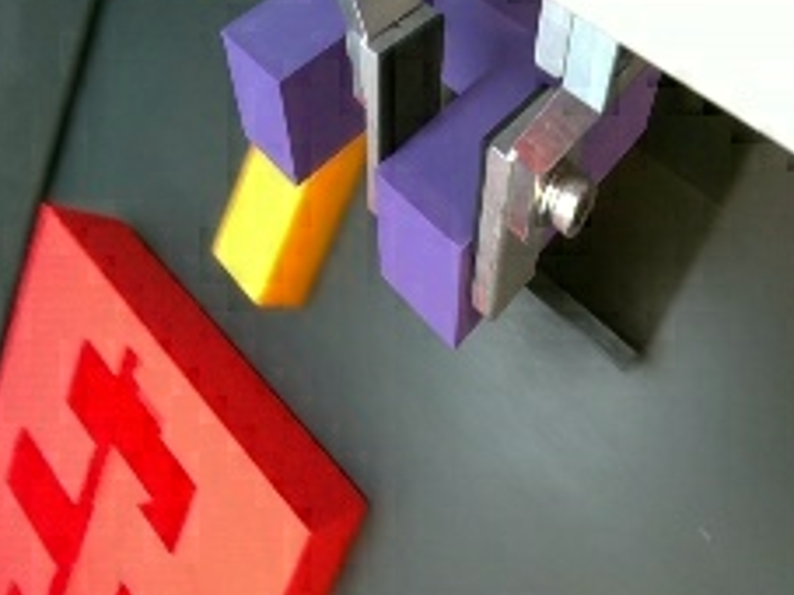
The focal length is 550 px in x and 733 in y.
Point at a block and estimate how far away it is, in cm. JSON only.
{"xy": [274, 236], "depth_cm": 27.0}
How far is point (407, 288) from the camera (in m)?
0.162
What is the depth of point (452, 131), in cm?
15.8
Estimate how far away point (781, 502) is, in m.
0.211
